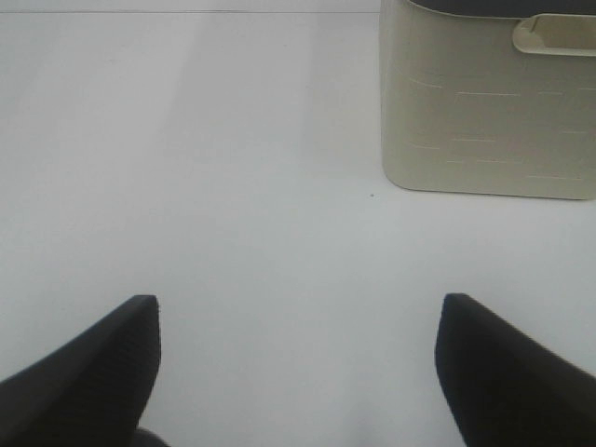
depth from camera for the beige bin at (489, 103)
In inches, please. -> 14.2 inches
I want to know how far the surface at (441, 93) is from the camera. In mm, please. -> 359 millimetres
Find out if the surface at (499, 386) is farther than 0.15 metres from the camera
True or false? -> false
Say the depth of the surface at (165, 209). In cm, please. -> 44.3 centimetres
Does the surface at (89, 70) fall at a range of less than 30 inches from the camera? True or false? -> true
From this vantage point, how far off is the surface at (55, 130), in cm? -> 51.4 centimetres
